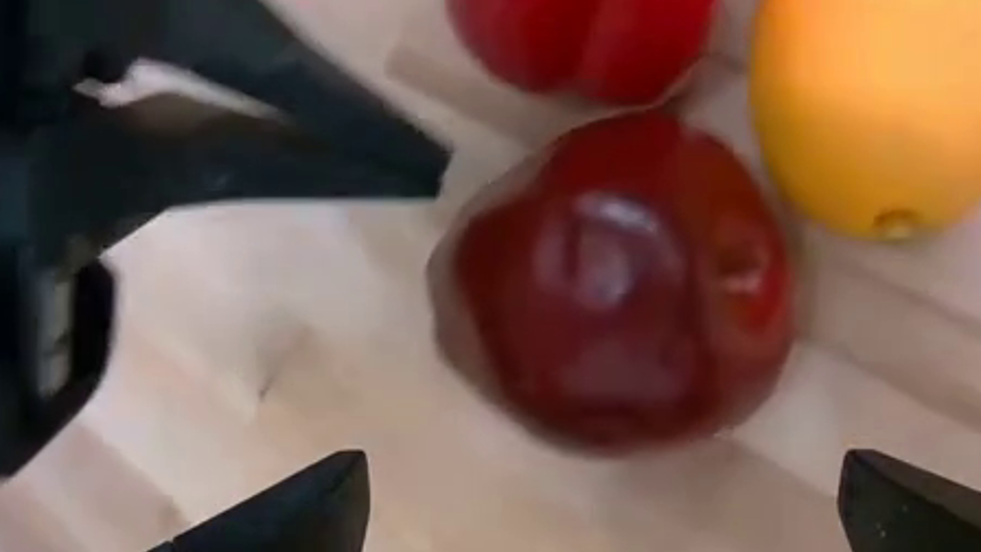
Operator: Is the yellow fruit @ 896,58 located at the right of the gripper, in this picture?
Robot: yes
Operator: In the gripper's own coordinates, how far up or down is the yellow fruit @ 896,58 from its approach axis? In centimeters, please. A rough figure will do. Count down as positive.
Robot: -6
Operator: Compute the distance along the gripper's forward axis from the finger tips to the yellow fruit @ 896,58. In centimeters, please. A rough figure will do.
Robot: 5
